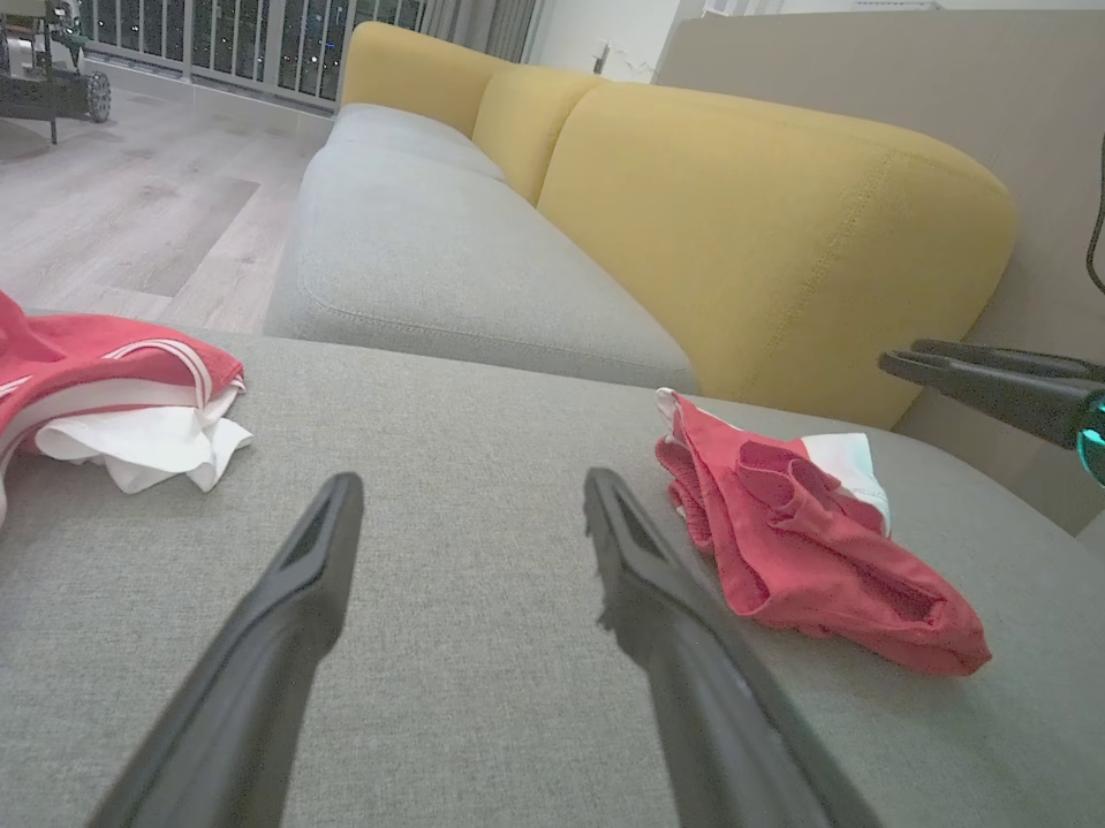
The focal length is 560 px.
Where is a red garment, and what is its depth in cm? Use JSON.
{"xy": [820, 577], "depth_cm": 27.4}
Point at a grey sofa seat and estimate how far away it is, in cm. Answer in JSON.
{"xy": [477, 727], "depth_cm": 21.8}
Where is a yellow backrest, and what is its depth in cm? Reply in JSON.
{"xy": [800, 228], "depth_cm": 69.9}
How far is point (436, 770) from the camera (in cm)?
20.2
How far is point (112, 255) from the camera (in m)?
1.388
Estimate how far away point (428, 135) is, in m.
2.003
